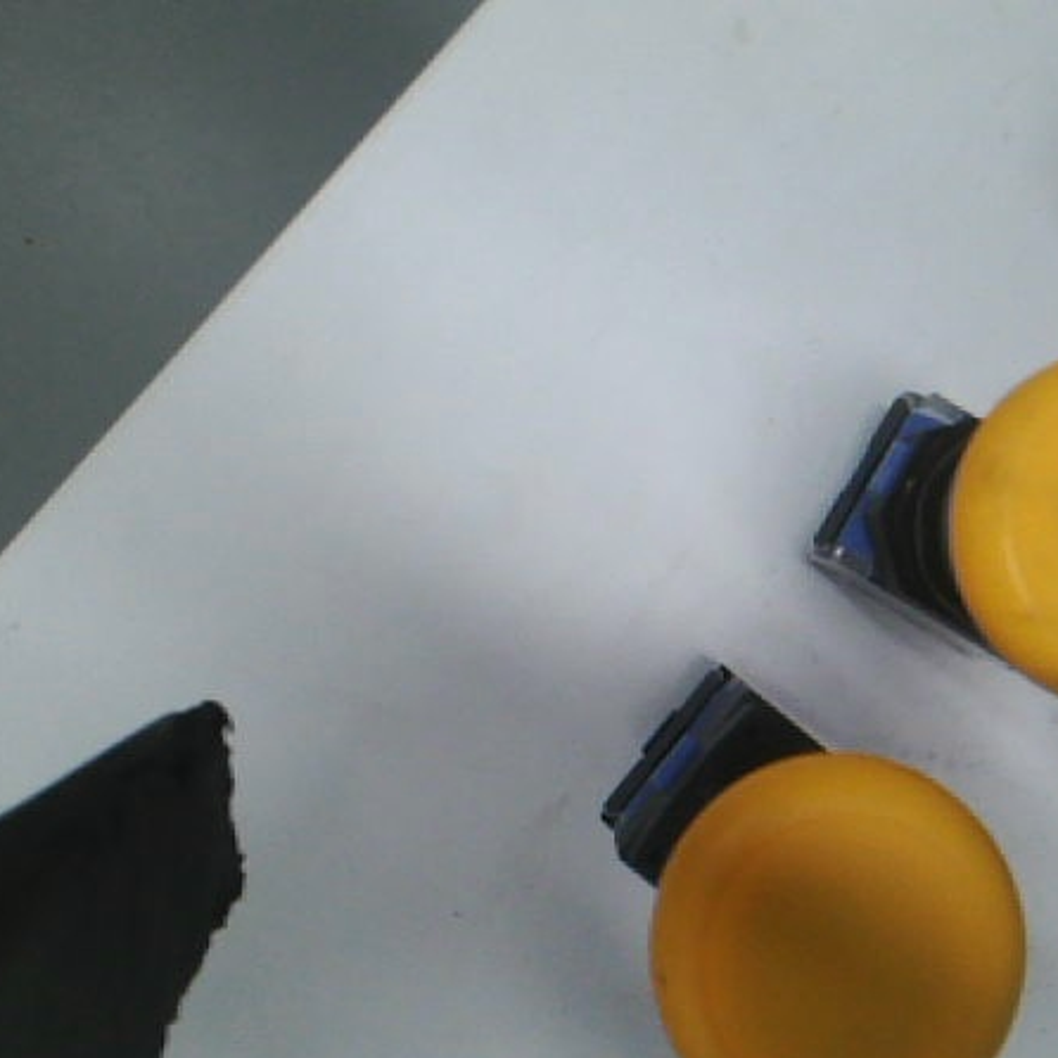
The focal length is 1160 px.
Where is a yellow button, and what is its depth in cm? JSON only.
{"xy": [838, 935], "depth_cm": 11.6}
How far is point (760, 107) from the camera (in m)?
0.20
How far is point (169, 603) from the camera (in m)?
0.18
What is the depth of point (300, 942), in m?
0.18
